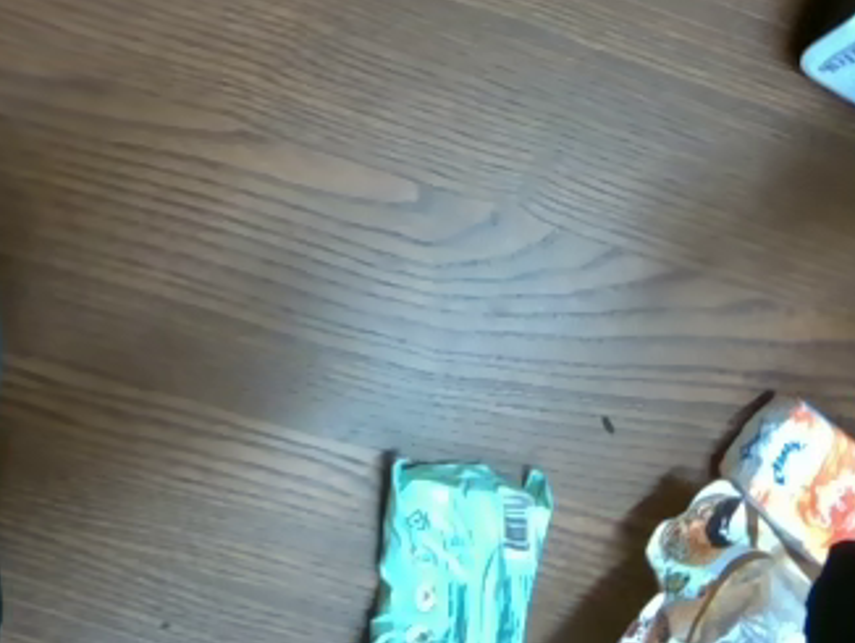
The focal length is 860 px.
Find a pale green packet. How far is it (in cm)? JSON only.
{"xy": [462, 520], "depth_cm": 36.8}
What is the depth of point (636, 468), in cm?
40.8
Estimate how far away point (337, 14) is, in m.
0.393
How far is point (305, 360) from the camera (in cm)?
38.5
